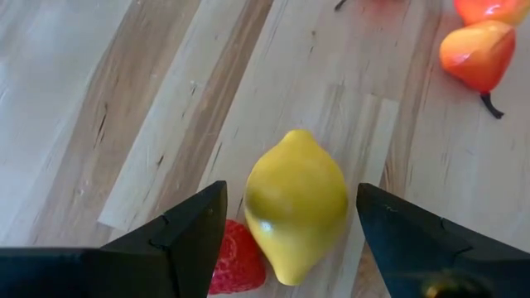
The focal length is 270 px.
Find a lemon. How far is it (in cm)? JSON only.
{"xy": [296, 205], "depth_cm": 9.6}
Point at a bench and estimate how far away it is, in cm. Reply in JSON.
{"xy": [100, 98], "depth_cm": 15.5}
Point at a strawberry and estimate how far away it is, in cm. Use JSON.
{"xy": [238, 257], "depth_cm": 10.4}
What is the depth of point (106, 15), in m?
0.169
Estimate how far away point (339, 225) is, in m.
0.103
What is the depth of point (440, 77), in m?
0.146
